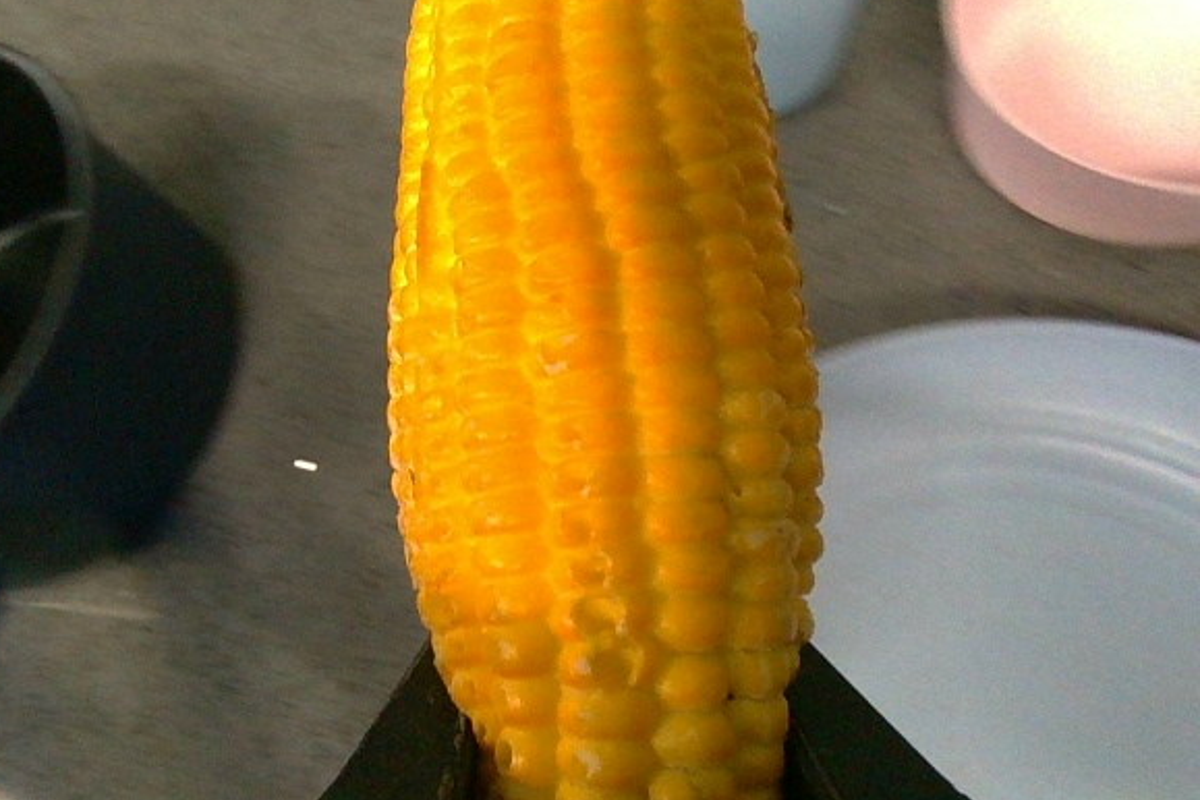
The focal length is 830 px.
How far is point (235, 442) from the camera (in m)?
0.295
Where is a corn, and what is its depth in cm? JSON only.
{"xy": [608, 469], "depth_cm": 7.0}
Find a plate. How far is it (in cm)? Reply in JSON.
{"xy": [1008, 589], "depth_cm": 21.2}
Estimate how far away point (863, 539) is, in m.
0.225
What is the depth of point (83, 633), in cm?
28.4
